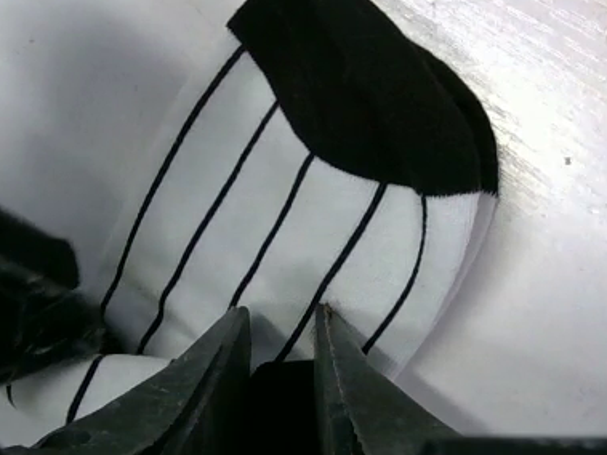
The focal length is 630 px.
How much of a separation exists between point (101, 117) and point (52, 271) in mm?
46

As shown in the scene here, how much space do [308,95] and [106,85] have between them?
0.066 meters

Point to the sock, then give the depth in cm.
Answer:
(308, 188), 14.4 cm

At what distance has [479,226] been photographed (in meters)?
0.133

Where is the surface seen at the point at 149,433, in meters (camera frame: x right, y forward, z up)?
(-0.019, 0.077, -0.026)

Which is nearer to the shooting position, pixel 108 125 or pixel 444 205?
pixel 444 205

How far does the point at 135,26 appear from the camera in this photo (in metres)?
0.174

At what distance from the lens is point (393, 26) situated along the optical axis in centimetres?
13.6

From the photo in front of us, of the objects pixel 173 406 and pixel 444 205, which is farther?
pixel 444 205

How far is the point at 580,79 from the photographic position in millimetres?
132

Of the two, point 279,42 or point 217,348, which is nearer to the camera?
point 217,348

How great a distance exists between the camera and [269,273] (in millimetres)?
148

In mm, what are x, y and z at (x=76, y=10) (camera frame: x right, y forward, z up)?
(-66, 182, 62)

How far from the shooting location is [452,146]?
12.8 cm

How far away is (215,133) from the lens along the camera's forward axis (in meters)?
0.158

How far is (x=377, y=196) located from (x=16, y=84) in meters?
0.120

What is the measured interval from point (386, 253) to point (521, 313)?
31mm

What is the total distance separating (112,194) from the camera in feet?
0.572
